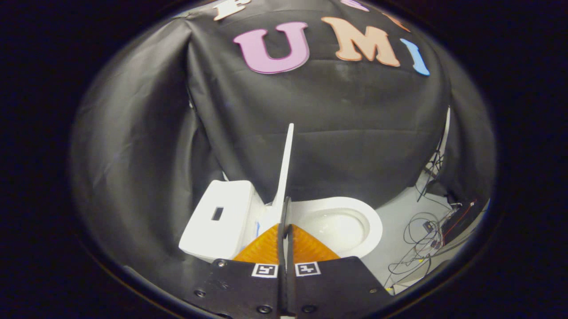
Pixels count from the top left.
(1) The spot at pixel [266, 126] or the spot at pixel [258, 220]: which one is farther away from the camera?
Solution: the spot at pixel [266, 126]
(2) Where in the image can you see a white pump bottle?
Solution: not visible
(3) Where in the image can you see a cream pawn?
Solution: not in the image
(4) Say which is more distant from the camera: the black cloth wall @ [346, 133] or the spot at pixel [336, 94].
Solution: the black cloth wall @ [346, 133]
